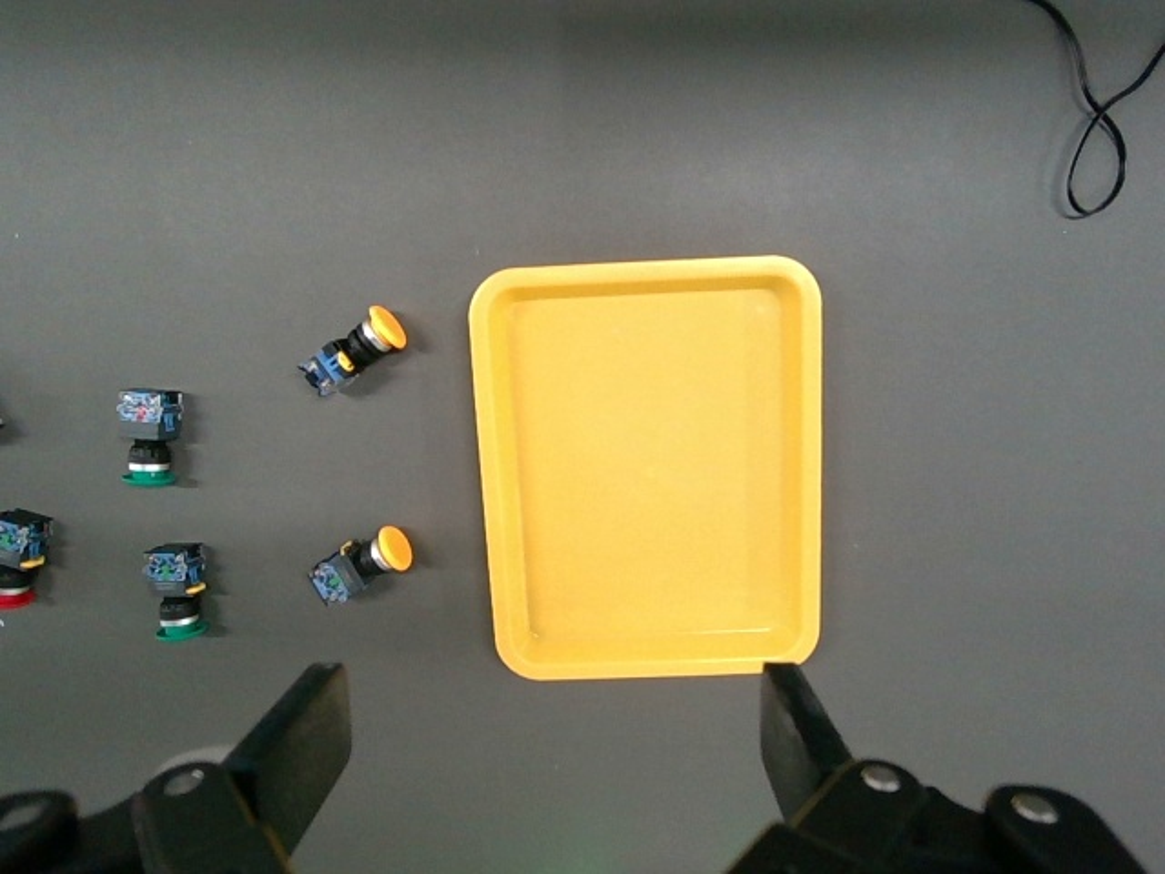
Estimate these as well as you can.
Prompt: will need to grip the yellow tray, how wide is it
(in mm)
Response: 270 mm

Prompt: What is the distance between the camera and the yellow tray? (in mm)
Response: 579 mm

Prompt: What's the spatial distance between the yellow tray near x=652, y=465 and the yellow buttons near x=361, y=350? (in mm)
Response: 248 mm

